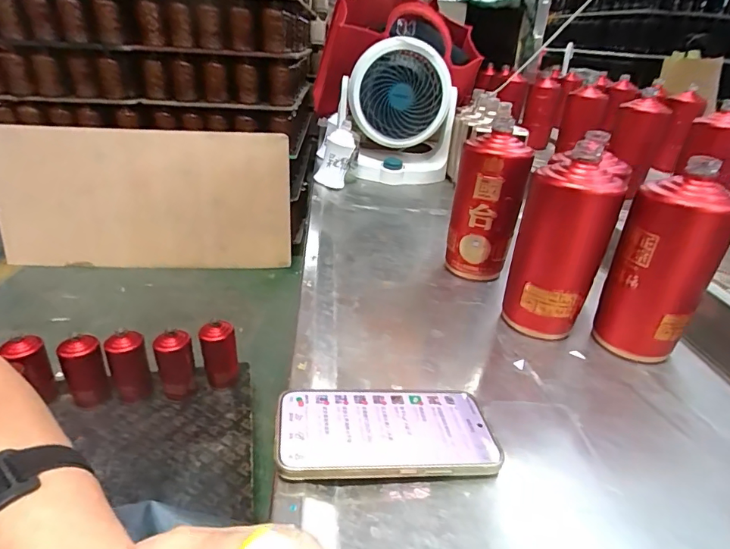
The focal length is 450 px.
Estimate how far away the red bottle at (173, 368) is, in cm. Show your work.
Edges: (168, 330), (182, 397)
True size ≈ 16.2 cm
Apparent size = √((182 − 168)² + (397 − 330)²) = 68 px
Distance from the camera = focal length × true size ÷ apparent size = 450 × 16.2 ÷ 68 = 107.2 cm
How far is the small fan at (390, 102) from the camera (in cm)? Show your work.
Edges: (397, 36), (397, 185)
True size ≈ 30.2 cm
Apparent size = 185 − 36 = 149 px
Distance from the camera = focal length × true size ÷ apparent size = 450 × 30.2 ÷ 149 = 91.2 cm
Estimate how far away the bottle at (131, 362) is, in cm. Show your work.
Edges: (121, 331), (134, 401)
True size ≈ 16.8 cm
Apparent size = √((134 − 121)² + (401 − 331)²) = 71 px
Distance from the camera = focal length × true size ÷ apparent size = 450 × 16.8 ÷ 71 = 106.5 cm
